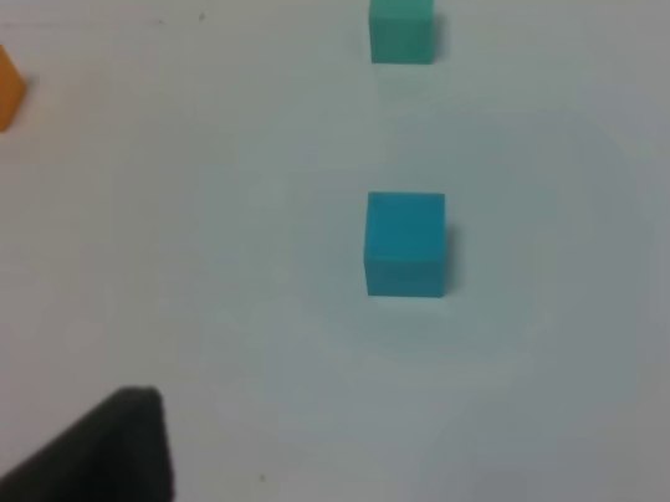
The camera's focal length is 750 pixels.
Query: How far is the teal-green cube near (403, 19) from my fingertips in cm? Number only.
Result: 38.9
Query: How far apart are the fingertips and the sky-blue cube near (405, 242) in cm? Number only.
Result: 25.6
